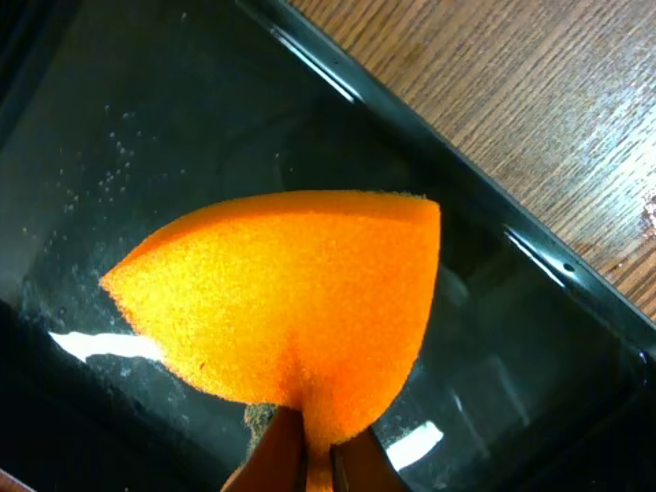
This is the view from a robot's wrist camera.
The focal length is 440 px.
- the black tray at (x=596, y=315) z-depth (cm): 16.5
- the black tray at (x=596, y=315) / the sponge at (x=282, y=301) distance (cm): 14.1
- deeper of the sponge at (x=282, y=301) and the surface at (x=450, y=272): surface at (x=450, y=272)
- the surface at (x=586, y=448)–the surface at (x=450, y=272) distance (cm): 8.9
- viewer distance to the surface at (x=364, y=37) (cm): 14.7
